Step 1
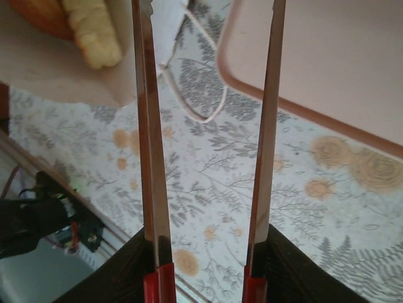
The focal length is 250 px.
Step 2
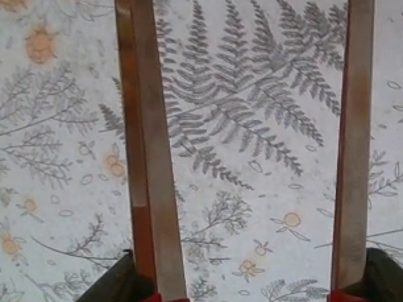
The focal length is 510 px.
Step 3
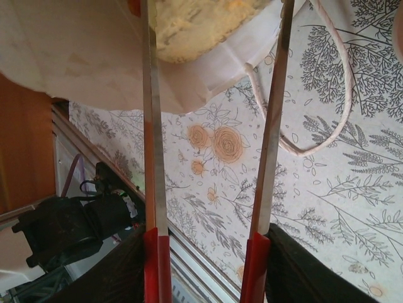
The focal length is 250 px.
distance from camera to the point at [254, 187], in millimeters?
250 millimeters
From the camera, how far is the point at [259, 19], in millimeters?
202 millimeters
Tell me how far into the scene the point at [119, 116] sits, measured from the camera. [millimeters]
384 millimeters
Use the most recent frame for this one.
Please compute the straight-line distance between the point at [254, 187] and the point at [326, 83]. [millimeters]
117 millimeters
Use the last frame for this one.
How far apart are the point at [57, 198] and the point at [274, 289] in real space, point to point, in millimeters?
345 millimeters
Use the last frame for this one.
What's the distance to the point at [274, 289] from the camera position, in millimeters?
80 millimeters
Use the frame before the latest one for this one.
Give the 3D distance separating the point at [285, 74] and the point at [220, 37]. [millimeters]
37 millimeters
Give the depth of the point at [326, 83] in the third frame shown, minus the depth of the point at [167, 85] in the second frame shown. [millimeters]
-87 millimeters
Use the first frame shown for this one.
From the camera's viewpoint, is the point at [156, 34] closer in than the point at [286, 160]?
No
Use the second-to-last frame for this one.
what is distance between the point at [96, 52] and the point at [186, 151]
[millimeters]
73 millimeters
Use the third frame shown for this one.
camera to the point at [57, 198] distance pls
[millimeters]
339 millimeters
